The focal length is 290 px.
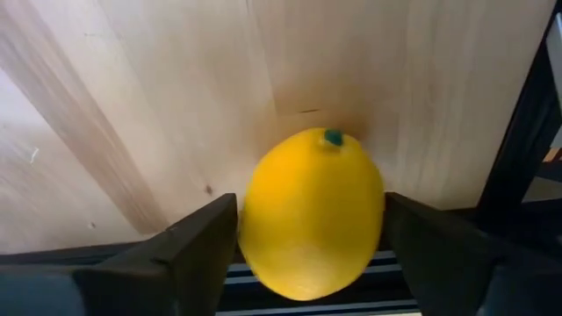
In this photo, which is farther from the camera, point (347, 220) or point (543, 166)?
point (543, 166)

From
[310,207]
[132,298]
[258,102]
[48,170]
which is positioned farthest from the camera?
[48,170]

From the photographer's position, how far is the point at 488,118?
11.2cm

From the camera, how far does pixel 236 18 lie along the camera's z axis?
0.295ft

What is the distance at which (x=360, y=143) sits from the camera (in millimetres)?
120

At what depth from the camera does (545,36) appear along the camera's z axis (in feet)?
0.30

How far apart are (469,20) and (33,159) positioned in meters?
0.18

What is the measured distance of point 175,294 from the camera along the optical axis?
0.06 m

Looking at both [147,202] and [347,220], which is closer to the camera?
[347,220]

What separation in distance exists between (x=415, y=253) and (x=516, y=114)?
0.238ft

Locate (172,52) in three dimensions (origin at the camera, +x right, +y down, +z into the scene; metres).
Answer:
(-0.038, -0.037, 0.097)

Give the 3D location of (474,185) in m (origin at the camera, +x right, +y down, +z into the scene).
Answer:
(0.092, 0.012, 0.135)

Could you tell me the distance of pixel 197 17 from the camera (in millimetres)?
90

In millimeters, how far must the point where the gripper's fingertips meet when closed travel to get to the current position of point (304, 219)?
23

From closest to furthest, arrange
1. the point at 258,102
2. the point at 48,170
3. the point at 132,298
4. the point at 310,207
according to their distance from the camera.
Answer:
the point at 132,298, the point at 310,207, the point at 258,102, the point at 48,170

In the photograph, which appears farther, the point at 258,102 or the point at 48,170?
the point at 48,170

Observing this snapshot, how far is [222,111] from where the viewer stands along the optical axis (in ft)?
0.37

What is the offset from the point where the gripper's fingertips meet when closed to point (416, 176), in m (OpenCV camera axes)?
(0.052, -0.012, 0.023)

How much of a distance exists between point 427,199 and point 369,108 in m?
0.07

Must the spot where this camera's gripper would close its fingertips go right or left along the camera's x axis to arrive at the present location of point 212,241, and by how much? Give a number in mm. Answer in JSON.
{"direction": "left", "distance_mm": 30}

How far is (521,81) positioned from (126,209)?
0.18 meters

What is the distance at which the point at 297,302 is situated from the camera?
0.17 m

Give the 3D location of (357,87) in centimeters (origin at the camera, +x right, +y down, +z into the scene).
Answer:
(2.7, -2.7, 10.4)

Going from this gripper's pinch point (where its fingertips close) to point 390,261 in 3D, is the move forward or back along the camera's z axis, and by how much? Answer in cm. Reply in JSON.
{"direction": "forward", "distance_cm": 4.0}

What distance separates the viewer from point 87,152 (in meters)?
0.13

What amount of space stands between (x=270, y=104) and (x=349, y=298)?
128mm

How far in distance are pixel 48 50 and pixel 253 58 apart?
0.07m
